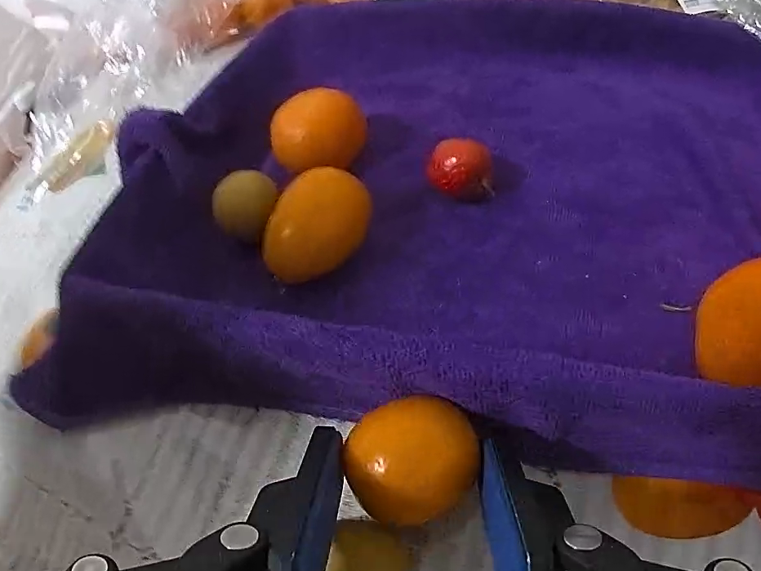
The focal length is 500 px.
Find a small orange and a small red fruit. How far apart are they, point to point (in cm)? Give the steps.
Small orange: pixel (411, 457), depth ~ 10.5 cm
Small red fruit: pixel (462, 162), depth ~ 16.9 cm
Difference across the image ~ 8.5 cm
Depth difference = 16.9 - 10.5 = 6.4 cm
Total distance = sqrt(difference across the image**2 + depth difference**2) = sqrt(8.5**2 + 6.4**2) = 10.6 cm
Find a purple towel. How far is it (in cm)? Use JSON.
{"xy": [643, 136], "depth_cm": 18.7}
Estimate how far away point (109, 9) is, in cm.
24.5
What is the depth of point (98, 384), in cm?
15.4
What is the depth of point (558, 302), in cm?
15.0
